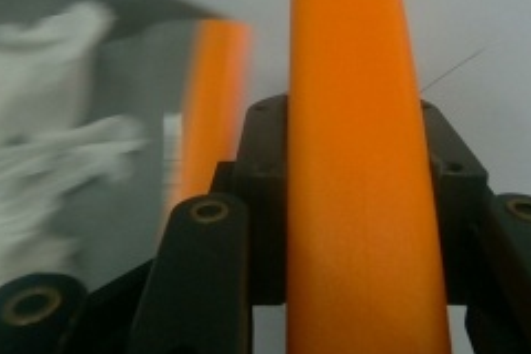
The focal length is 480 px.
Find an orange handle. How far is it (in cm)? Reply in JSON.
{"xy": [366, 299], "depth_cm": 6.7}
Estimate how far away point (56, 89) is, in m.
0.17
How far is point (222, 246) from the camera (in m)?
0.06
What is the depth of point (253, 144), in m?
0.09
